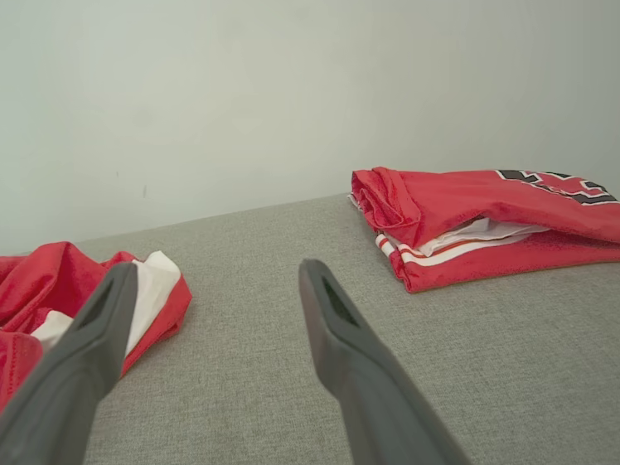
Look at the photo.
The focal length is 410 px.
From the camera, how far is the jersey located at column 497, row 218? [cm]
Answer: Depth: 32.5 centimetres.
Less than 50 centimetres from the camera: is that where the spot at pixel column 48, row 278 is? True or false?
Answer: true
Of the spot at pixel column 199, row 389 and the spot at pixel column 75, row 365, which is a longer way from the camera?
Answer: Looks like the spot at pixel column 199, row 389.
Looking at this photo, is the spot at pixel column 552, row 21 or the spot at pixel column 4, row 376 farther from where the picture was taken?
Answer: The spot at pixel column 552, row 21 is farther.
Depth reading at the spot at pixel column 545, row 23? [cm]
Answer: 61.3 centimetres, roughly.
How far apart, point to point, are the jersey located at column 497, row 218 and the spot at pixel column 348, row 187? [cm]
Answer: It comes to 34.4 centimetres.
